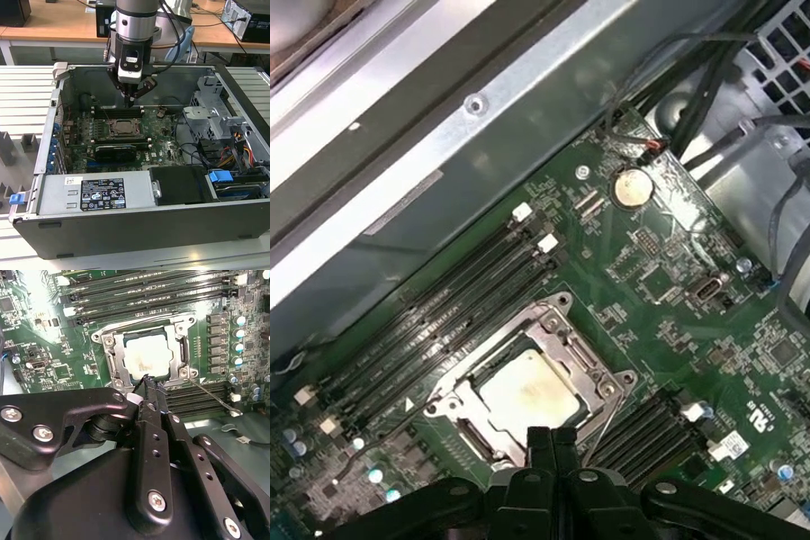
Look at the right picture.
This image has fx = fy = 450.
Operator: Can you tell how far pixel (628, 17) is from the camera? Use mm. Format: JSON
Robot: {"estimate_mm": 103}
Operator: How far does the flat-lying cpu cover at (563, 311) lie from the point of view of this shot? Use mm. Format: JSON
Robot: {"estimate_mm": 241}
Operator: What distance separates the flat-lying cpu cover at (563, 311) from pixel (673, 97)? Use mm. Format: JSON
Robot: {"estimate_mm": 138}
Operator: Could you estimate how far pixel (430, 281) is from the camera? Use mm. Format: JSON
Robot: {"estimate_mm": 240}
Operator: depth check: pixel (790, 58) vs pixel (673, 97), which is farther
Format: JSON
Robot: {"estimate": "pixel (673, 97)"}
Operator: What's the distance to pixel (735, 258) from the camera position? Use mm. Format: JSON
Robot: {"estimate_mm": 245}
